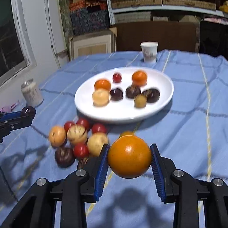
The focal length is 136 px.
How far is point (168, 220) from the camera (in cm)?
13.3
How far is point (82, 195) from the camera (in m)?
0.060
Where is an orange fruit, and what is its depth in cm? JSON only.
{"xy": [129, 156], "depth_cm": 9.9}
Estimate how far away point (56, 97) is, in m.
0.419
